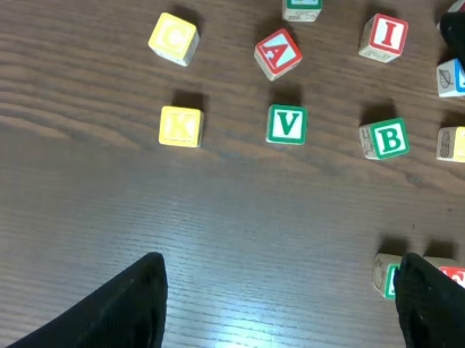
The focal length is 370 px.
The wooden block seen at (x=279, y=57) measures three centimetres across.
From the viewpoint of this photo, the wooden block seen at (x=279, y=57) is thirty centimetres away.
